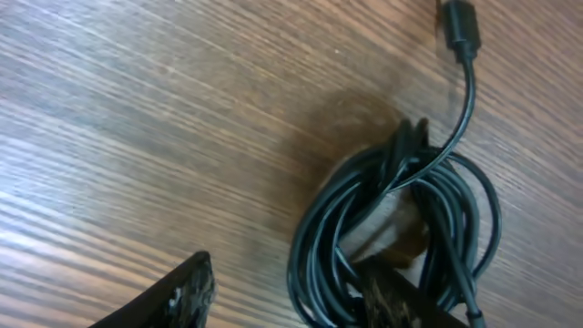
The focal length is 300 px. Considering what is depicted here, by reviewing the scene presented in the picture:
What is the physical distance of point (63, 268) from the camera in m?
0.124

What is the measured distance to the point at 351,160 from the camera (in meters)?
0.128

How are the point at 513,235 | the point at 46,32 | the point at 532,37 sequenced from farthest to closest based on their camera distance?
the point at 513,235, the point at 532,37, the point at 46,32

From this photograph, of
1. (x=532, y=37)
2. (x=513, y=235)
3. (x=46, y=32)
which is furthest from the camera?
(x=513, y=235)

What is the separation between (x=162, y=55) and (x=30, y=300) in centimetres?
11.9

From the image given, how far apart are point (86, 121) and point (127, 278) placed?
0.229ft

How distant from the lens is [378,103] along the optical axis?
0.422ft

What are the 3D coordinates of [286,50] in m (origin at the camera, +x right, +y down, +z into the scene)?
(-0.002, -0.045, 0.117)

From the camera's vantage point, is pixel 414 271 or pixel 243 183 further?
pixel 414 271

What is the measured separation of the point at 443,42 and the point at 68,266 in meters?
0.187

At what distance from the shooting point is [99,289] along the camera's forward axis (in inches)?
5.11

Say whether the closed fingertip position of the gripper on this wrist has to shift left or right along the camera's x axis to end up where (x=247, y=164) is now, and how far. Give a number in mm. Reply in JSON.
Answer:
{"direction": "left", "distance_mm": 18}

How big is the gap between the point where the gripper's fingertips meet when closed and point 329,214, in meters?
0.035

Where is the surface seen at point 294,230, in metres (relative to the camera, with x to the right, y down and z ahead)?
(0.001, 0.030, 0.138)

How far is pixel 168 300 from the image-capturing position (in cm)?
6.4

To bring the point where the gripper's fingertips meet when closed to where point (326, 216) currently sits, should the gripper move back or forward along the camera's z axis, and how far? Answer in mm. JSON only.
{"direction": "forward", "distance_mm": 28}

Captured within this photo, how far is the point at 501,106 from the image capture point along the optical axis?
0.139 meters

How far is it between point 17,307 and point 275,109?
139 millimetres

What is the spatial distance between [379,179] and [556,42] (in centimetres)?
10.7

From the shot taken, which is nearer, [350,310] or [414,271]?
[350,310]

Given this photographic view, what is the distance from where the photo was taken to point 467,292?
128 millimetres

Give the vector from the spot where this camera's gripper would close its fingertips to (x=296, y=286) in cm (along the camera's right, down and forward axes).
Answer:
(0.3, 2.2, 3.9)

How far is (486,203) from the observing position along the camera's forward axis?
0.152m

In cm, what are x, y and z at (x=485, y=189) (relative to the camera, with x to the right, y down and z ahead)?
(9.8, 1.3, 14.8)

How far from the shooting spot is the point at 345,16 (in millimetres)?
117

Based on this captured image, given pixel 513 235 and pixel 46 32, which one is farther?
pixel 513 235

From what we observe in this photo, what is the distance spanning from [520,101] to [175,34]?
0.157 metres
